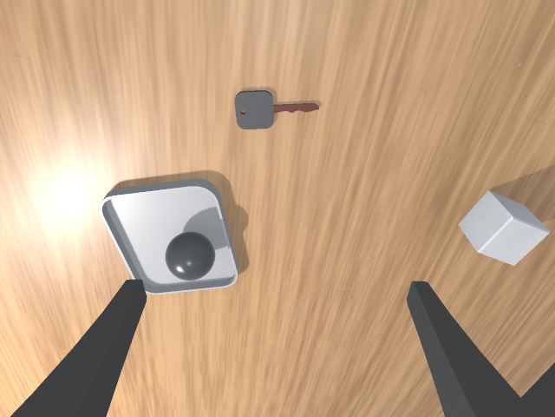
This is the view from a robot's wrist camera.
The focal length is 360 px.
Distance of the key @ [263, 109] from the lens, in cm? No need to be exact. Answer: About 25cm.
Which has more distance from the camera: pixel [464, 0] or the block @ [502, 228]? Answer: The block @ [502, 228].
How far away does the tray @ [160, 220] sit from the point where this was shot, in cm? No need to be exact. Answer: About 30cm.
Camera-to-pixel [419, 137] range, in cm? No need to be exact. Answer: About 27cm.
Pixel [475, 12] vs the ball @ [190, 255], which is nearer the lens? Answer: Pixel [475, 12].
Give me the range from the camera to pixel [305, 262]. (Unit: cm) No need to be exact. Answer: About 33cm.
